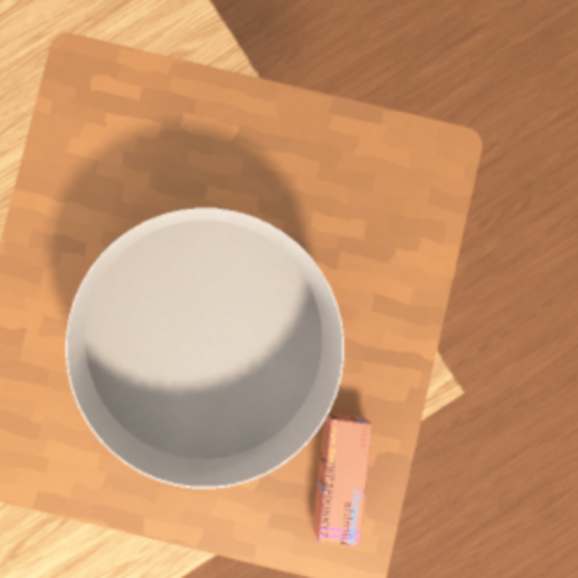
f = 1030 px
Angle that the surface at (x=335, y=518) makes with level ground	0 deg
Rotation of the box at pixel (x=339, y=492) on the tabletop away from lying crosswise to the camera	84 deg
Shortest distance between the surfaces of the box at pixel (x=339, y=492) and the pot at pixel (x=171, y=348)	1.9 cm
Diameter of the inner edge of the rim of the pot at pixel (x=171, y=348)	21.2 cm
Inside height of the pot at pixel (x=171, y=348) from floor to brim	10.9 cm
